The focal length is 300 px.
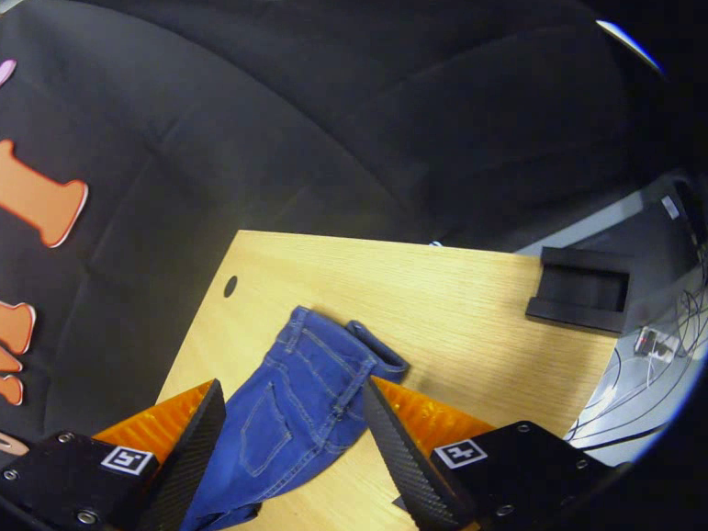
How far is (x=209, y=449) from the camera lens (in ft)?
0.293

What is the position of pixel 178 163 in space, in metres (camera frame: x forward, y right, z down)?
(0.562, -0.399, -0.276)

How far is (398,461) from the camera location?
0.275 feet

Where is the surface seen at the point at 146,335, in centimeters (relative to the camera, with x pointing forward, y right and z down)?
(61.1, -53.2, 22.0)

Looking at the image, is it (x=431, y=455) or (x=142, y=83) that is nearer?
(x=431, y=455)

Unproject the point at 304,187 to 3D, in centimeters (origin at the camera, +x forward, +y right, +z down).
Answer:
(72.0, -12.1, -22.5)

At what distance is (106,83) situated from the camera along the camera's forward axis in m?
0.372

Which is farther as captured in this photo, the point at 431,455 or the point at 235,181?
the point at 235,181

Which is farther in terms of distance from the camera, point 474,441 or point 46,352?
point 46,352

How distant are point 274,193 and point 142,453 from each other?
0.719 m

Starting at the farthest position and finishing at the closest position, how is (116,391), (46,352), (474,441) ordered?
(116,391) > (46,352) > (474,441)

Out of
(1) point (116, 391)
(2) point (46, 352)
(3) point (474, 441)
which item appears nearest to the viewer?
(3) point (474, 441)

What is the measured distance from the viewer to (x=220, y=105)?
1.723 ft

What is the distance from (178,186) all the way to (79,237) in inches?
11.67

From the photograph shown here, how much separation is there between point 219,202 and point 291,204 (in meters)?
0.189

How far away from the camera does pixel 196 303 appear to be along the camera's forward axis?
2.309ft

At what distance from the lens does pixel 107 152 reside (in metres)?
0.460

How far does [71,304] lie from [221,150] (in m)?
0.578

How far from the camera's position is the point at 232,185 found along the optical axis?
2.121 feet

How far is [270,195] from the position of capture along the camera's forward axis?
2.298ft

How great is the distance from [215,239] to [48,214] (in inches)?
18.11

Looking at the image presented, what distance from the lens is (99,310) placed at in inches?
20.17

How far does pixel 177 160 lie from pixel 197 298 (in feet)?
1.368
